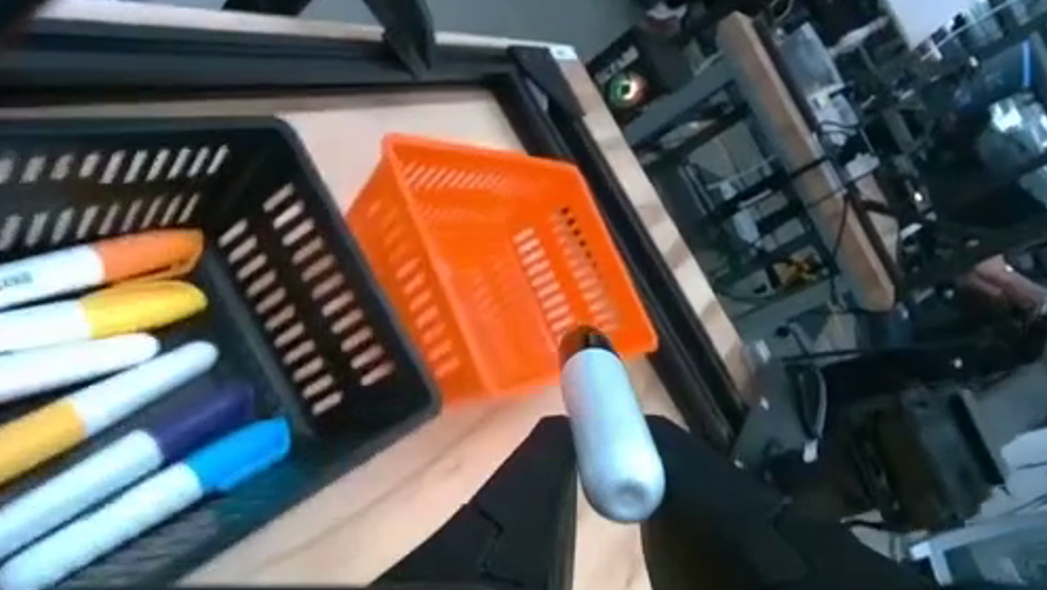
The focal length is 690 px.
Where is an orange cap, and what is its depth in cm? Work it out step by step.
Location: (152, 253)
Edges: (101, 260), (201, 250)
Apparent span = √((201 - 101)² + (260 - 250)²) = 100 px
Real span ≈ 3.2 cm
Depth = focal length × real span / apparent span = 690 × 3.2 / 100 = 22.1 cm
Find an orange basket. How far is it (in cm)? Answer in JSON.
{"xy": [475, 222], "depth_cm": 36.6}
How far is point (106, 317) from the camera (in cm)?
19.6
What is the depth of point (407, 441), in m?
0.28
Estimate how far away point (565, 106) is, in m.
0.50
